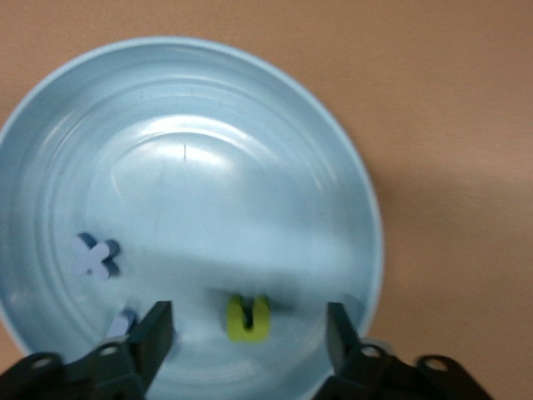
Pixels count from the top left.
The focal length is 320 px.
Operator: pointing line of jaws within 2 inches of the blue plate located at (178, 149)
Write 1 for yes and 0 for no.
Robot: 0
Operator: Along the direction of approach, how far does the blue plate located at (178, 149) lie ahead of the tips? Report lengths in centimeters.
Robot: 1.3
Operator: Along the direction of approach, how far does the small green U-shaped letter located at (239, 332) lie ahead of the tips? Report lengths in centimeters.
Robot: 0.6
